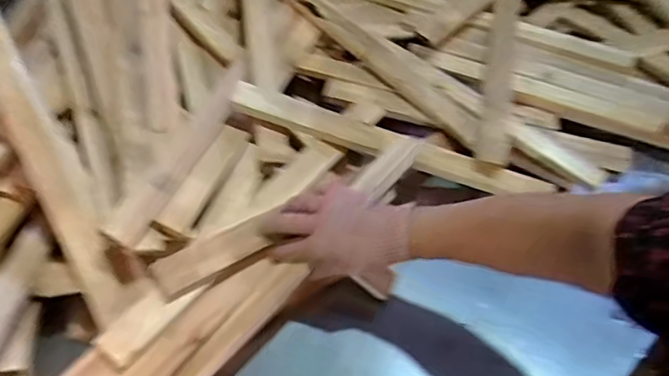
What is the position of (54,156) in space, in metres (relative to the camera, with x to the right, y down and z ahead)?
(-0.361, -0.041, 0.694)

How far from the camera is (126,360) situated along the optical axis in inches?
22.56

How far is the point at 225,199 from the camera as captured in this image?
27.52 inches

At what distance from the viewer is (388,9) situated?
1062 mm

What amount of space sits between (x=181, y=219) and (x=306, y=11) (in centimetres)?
46.5

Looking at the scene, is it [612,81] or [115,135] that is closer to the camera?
[115,135]

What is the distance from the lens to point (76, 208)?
2.260 ft

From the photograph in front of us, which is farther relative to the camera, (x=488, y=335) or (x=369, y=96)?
(x=369, y=96)

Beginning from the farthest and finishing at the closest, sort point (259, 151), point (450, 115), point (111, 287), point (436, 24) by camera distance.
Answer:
point (436, 24)
point (450, 115)
point (259, 151)
point (111, 287)

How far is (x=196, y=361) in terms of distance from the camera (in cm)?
64.4

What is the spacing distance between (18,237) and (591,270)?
73.8 centimetres

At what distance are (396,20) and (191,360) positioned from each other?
718mm

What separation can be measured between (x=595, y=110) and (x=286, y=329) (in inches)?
24.49

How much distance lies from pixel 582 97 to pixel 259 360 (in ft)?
2.24

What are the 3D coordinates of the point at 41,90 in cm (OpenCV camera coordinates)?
(-39.4, -13.2, 72.4)

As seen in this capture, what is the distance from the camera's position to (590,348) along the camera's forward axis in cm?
70.5

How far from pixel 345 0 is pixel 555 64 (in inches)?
16.35

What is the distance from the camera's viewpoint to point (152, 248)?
0.67 meters

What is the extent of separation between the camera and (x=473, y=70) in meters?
0.94

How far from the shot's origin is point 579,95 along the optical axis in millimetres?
922

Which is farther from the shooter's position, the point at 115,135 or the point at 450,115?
the point at 450,115

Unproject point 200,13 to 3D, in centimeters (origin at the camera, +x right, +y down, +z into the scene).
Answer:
(-22.4, -29.3, 90.3)

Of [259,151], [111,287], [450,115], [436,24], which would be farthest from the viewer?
[436,24]
